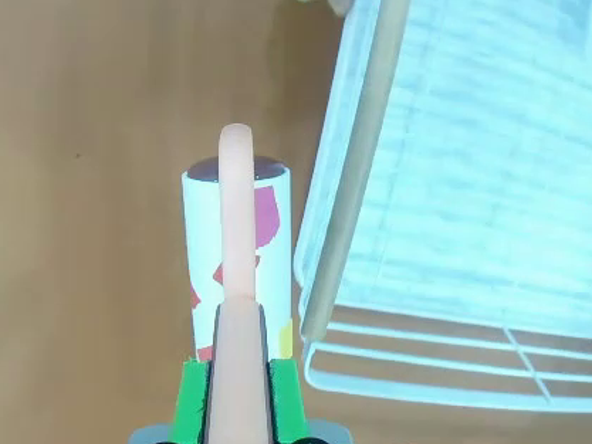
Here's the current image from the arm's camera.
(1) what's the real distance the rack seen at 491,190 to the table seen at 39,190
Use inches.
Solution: 14.5 in
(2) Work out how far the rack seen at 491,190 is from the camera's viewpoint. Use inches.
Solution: 16.0 in
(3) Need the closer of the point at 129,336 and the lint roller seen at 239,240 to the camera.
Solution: The lint roller seen at 239,240
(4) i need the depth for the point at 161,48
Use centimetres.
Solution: 37.8 cm
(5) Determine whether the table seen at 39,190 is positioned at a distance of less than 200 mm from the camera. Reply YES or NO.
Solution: NO
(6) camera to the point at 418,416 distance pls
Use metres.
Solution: 0.460 m
